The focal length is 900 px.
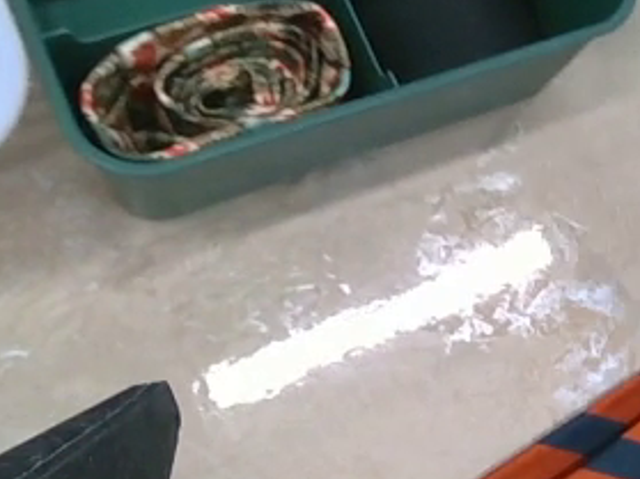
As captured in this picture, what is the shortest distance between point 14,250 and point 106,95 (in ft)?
0.283

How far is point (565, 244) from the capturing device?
16.31 inches

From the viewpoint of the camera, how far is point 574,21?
15.77 inches

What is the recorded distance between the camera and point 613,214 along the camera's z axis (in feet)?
1.382

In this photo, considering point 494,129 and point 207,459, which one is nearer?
point 207,459

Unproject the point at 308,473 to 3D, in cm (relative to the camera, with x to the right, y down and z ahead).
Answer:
(-0.4, 9.7, 37.4)

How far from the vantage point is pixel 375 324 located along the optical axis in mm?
395

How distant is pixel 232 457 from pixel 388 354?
0.255ft

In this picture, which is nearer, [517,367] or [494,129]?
[517,367]

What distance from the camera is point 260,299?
39.3 centimetres

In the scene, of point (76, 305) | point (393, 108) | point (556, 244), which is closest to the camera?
point (393, 108)

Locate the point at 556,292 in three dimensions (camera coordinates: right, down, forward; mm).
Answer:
(110, 25, 407)

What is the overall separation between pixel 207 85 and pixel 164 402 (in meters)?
0.237

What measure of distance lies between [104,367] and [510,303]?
0.176 metres

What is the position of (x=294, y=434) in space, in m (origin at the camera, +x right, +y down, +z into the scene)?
(-0.010, 0.081, 0.378)

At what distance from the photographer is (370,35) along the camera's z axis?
377 mm

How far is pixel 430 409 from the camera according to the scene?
386mm

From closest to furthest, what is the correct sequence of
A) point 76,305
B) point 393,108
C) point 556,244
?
point 393,108
point 76,305
point 556,244

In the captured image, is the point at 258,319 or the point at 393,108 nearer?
the point at 393,108

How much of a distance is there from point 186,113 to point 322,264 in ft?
0.307

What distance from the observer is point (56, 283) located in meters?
0.387

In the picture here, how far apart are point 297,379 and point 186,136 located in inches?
4.35

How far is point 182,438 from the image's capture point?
1.227 ft
